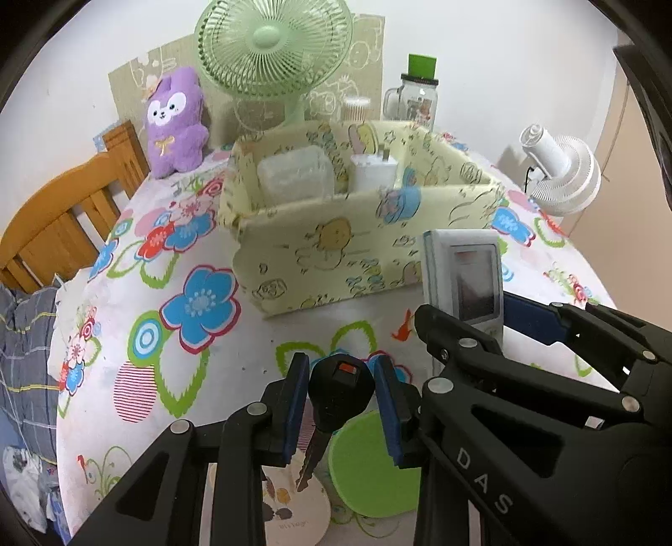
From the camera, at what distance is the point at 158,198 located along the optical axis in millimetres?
340

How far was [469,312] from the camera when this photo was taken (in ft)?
0.379

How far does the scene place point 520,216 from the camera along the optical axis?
0.293 metres

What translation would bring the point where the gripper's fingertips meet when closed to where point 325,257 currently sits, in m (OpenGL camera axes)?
(-0.008, 0.057, -0.028)

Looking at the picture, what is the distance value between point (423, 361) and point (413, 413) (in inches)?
4.60

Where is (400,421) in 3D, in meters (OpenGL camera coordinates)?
(0.018, -0.036, -0.066)

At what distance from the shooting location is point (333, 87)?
42.7 cm

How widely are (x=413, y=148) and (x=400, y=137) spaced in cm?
2.0

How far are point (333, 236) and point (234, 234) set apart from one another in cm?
5.4

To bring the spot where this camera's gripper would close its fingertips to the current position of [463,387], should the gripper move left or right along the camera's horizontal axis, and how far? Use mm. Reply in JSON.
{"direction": "right", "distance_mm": 34}

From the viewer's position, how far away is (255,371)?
6.94 inches

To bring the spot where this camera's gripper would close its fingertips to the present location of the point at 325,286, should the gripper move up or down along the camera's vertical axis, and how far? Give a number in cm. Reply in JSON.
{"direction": "up", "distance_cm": 4.0}

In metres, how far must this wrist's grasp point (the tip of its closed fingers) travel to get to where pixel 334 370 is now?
0.017

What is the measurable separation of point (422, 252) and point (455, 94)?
0.656m

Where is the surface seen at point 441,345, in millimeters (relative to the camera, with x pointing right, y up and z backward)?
(41, -20, -96)

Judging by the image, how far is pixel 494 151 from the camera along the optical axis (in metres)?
0.619

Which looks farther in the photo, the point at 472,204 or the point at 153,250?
the point at 153,250

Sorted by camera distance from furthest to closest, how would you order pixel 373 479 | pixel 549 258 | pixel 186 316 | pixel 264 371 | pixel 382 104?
pixel 382 104 → pixel 549 258 → pixel 186 316 → pixel 264 371 → pixel 373 479

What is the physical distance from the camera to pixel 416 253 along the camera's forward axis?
0.585ft

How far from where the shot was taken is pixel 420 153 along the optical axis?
9.24 inches

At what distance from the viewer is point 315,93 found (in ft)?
1.410

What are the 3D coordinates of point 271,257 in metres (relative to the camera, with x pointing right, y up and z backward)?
(-0.040, 0.021, -0.147)

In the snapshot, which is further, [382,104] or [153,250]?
[382,104]

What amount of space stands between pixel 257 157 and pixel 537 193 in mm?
761

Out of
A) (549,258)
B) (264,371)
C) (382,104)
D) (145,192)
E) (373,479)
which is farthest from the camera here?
(382,104)

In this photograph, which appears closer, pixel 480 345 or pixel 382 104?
pixel 480 345

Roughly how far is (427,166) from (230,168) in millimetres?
187
